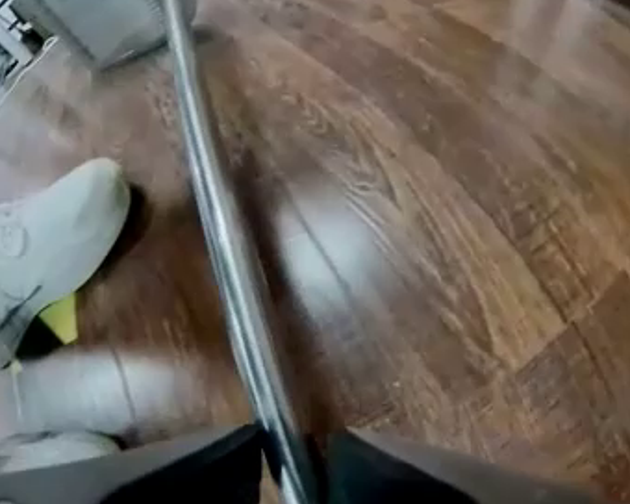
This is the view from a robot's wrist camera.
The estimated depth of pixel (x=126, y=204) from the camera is 20cm.
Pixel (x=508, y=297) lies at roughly 14cm from the camera.
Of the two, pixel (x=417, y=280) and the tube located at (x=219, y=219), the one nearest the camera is the tube located at (x=219, y=219).
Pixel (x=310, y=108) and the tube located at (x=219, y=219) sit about 14cm from each other.
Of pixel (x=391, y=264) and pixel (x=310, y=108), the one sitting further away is pixel (x=310, y=108).
